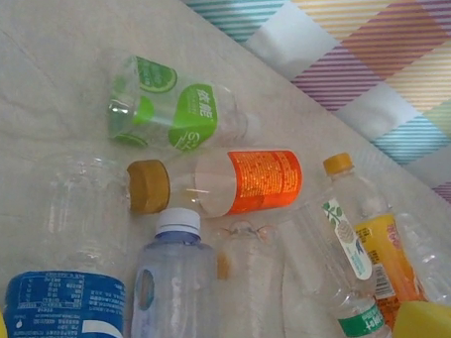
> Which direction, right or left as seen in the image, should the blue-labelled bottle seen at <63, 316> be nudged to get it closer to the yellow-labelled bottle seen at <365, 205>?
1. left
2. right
2.
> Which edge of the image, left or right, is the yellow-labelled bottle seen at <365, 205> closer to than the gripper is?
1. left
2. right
2.
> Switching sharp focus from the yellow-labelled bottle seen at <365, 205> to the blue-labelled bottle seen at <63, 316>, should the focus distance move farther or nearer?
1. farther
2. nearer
2.
